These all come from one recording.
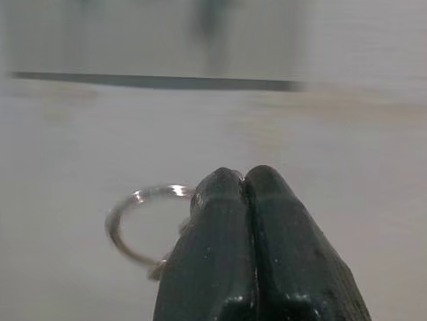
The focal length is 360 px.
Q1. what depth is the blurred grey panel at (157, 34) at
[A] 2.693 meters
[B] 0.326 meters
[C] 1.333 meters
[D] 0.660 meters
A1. [B] 0.326 meters

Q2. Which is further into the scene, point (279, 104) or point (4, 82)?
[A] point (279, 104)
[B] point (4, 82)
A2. [B] point (4, 82)

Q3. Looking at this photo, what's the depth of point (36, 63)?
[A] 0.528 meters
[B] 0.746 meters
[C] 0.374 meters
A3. [C] 0.374 meters

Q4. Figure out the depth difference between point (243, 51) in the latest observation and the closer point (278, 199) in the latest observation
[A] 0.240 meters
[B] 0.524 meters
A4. [A] 0.240 meters

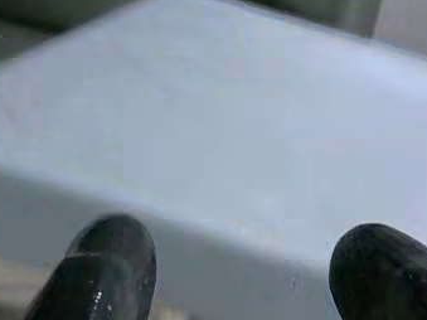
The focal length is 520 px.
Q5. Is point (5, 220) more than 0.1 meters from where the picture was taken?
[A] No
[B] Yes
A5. [B] Yes

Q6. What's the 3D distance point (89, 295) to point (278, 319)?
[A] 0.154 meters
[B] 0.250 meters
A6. [A] 0.154 meters

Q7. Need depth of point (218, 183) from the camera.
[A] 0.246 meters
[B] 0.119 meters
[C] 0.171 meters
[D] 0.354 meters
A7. [A] 0.246 meters

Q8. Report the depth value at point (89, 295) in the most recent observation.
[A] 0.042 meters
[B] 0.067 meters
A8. [B] 0.067 meters

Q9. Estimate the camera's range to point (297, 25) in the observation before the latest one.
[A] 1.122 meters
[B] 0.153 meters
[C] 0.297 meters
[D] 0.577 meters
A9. [C] 0.297 meters

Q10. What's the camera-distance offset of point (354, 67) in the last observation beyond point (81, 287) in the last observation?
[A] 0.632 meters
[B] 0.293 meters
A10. [A] 0.632 meters

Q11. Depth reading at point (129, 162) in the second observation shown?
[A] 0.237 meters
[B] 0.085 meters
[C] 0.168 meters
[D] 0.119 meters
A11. [A] 0.237 meters

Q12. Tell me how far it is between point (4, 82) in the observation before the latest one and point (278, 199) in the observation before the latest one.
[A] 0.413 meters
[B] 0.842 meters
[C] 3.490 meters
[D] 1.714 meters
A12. [A] 0.413 meters

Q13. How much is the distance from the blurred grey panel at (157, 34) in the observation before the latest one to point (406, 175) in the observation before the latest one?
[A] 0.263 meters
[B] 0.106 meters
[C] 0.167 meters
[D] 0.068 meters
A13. [A] 0.263 meters

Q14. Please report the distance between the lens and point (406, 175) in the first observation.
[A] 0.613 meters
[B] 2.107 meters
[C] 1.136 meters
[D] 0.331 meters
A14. [D] 0.331 meters

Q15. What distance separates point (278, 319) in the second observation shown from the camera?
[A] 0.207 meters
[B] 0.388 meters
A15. [A] 0.207 meters

